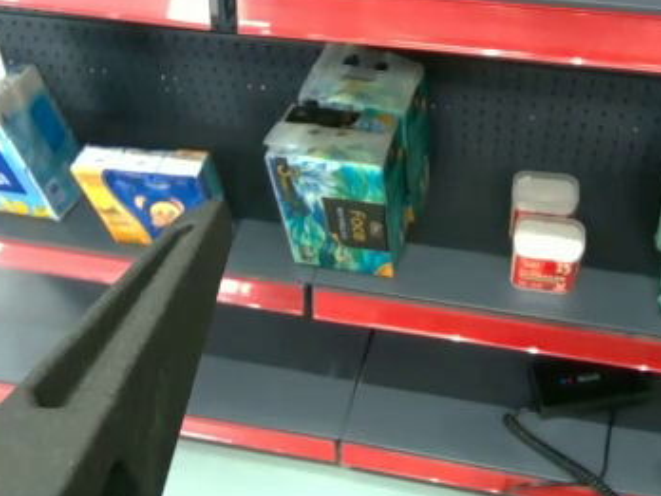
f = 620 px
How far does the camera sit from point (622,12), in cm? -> 41.4
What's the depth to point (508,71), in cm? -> 77.6
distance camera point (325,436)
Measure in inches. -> 37.6
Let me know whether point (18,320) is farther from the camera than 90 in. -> No
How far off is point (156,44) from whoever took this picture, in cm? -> 89.3
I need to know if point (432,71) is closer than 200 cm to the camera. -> Yes
